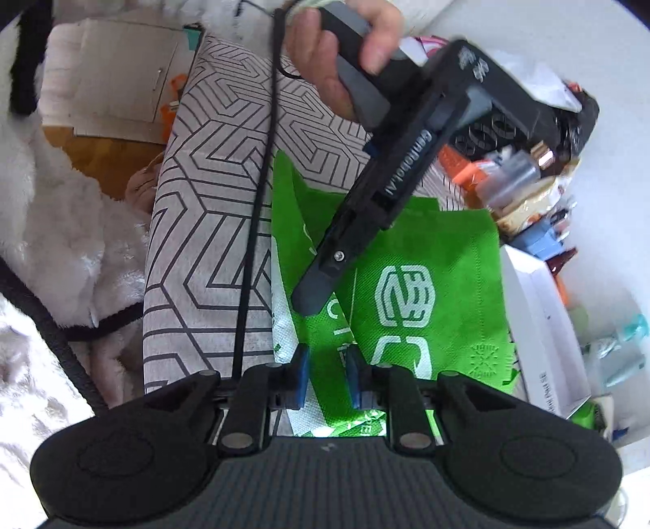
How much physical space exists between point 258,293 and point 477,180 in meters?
0.483

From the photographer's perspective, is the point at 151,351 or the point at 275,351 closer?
the point at 151,351

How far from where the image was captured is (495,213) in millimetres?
457

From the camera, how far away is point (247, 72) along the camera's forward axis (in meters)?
0.305

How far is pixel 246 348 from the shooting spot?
166mm

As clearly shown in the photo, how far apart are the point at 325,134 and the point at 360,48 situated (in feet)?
0.609

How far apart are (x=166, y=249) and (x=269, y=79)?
28.8 cm

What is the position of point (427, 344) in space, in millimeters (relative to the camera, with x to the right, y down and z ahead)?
(58, 37, 168)

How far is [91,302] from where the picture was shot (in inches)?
9.23

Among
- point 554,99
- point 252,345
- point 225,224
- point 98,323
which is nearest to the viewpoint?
point 252,345

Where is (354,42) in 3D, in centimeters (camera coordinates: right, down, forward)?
(1.6, -14.4, 14.2)

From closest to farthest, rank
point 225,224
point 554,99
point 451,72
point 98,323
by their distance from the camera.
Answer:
point 451,72 < point 225,224 < point 98,323 < point 554,99

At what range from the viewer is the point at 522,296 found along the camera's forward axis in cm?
35.3

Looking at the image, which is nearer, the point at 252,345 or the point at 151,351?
the point at 151,351

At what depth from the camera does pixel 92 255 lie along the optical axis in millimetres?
240

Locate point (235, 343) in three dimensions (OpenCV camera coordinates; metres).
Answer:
(-0.052, 0.035, 0.164)

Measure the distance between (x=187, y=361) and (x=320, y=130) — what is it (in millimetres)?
288

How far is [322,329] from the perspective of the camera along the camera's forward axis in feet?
0.545

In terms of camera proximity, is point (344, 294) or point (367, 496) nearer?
point (367, 496)

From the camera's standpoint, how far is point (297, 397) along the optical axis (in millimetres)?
99

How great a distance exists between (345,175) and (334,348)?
0.667ft

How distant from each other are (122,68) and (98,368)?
44.22 inches

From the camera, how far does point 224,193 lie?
20.6 cm
